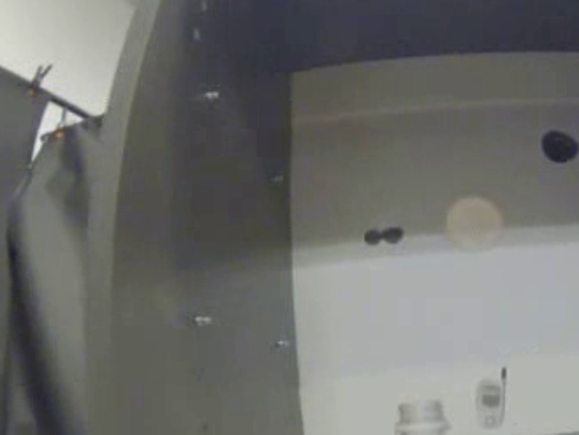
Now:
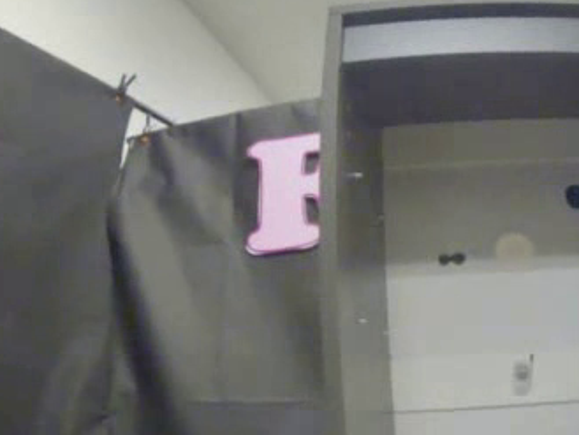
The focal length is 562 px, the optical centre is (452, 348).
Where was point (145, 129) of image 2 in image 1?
[59, 124]
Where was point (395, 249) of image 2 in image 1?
[304, 226]
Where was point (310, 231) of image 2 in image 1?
hidden
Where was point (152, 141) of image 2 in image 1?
[65, 137]
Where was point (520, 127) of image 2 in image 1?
[474, 63]
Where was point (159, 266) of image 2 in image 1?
[60, 275]
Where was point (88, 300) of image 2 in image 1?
out of view
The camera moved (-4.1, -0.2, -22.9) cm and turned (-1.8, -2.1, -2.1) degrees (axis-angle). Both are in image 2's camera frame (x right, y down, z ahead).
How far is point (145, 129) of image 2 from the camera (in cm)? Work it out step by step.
Match in image 1: (59, 124)
Lens distortion: too large to triangulate
Depth by eye ≈ 123.9 cm
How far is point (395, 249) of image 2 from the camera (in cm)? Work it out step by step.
Match in image 1: (304, 226)
Lens distortion: too large to triangulate
Depth by eye ≈ 73.6 cm
